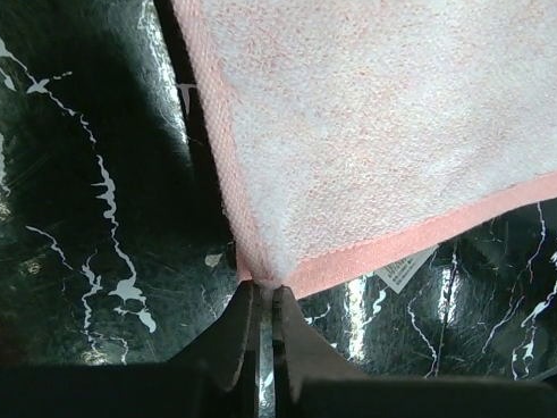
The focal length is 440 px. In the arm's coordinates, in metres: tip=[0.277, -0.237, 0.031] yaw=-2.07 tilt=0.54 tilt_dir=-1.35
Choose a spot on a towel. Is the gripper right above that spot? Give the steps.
Towel: pixel (391, 105)
Where the gripper would land: (249, 270)
Offset right in the picture ≈ 0.049 m
Offset up in the picture ≈ 0.058 m
Picture right, in the arm's axes = (cos(yaw), sin(yaw)) = (cos(-2.07), sin(-2.07)) = (-0.479, -0.878)
Picture up, in the arm's axes = (-sin(yaw), cos(yaw)) = (0.878, -0.479)
Move = offset right · picture right + offset up · picture up = 0.049 · (-0.479, -0.878) + 0.058 · (0.878, -0.479) = (0.027, -0.071) m
Target = tip + move = (0.277, -0.237) + (0.027, -0.071) = (0.304, -0.308) m
Distance to move = √(0.027² + (-0.071)²) = 0.076 m
Lined up (within 0.02 m)? 0.076 ≥ 0.02, so no
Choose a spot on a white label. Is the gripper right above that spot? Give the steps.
White label: pixel (397, 274)
Where the gripper would land: (249, 270)
Offset right in the picture ≈ 0.074 m
Offset up in the picture ≈ -0.022 m
Picture right, in the arm's axes = (cos(yaw), sin(yaw)) = (cos(-2.07), sin(-2.07)) = (-0.479, -0.878)
Picture up, in the arm's axes = (-sin(yaw), cos(yaw)) = (0.878, -0.479)
Move = offset right · picture right + offset up · picture up = 0.074 · (-0.479, -0.878) + (-0.022) · (0.878, -0.479) = (-0.055, -0.054) m
Target = tip + move = (0.277, -0.237) + (-0.055, -0.054) = (0.222, -0.291) m
Distance to move = √((-0.055)² + (-0.054)²) = 0.077 m
Lined up (within 0.02 m)? 0.077 ≥ 0.02, so no
